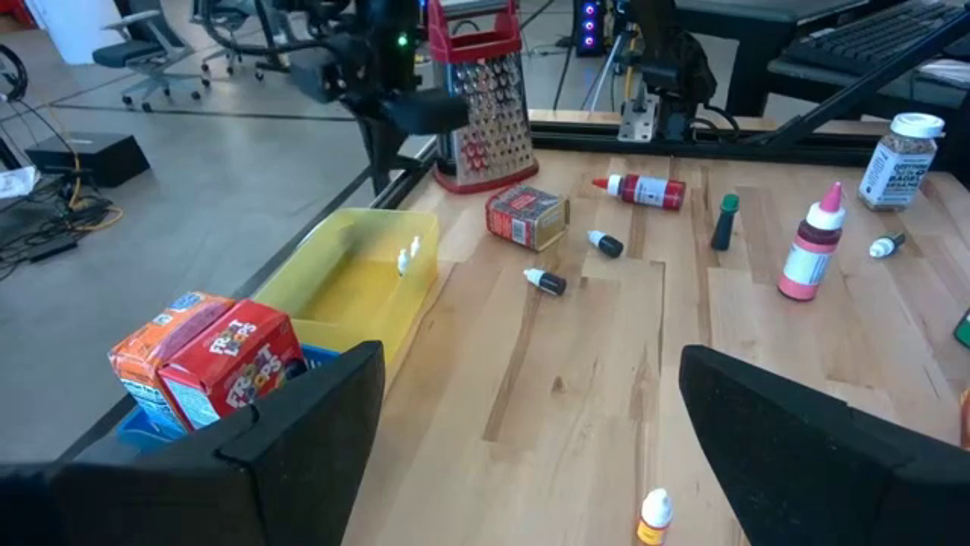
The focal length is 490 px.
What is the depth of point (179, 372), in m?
0.273
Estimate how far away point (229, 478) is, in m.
0.055
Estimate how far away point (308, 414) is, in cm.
7.2
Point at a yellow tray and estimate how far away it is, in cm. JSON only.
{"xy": [344, 296], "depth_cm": 47.8}
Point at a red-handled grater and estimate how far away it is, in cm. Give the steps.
Location: (487, 160)
Edges: (480, 31), (487, 189)
Apparent size = √((487 − 480)² + (189 − 31)²) = 158 px
Actual size ≈ 17.7 cm
Depth = focal length × actual size / apparent size = 490 × 17.7 / 158 = 54.9 cm
